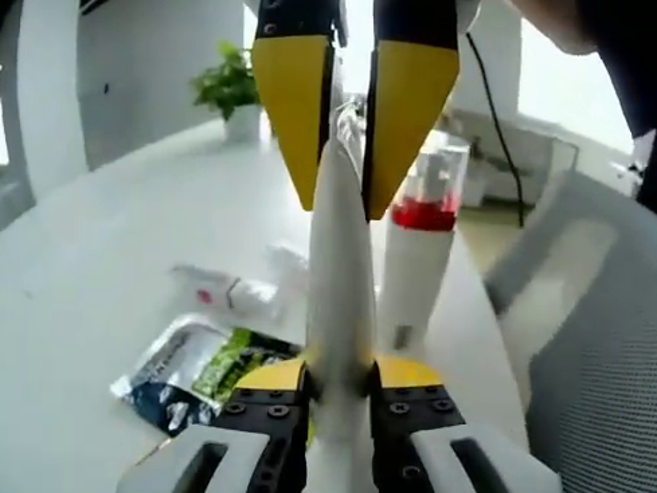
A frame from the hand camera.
The distance from the camera to the thin white tube at (340, 257) is 72 mm.
From the viewpoint of this photo, pixel (544, 257) is 230 mm away.
Out of pixel (187, 400) and pixel (394, 407), the one further from the camera is pixel (187, 400).
